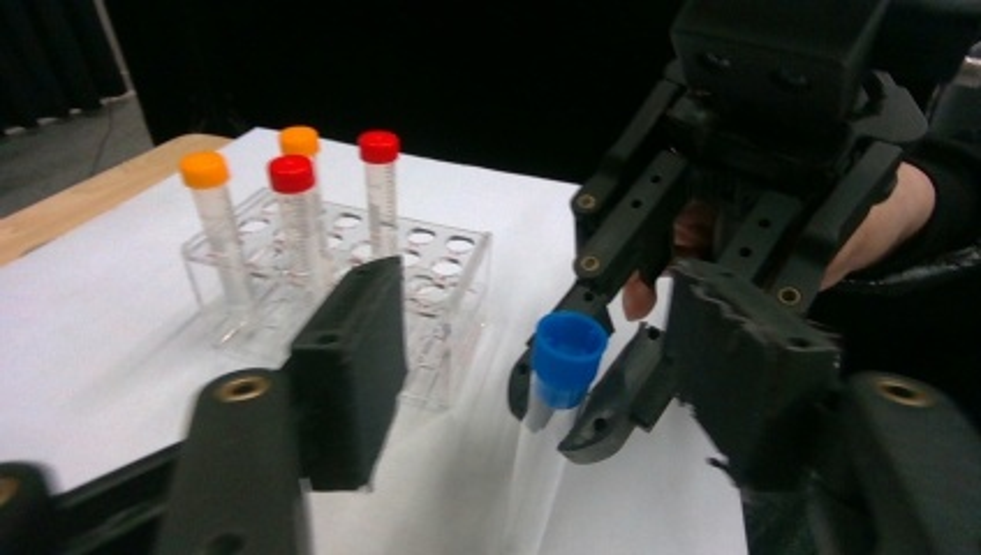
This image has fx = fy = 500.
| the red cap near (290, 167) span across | 19 mm. |
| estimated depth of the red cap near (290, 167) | 232 mm. |
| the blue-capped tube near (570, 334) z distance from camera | 119 mm. |
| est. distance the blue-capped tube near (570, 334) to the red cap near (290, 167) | 172 mm. |
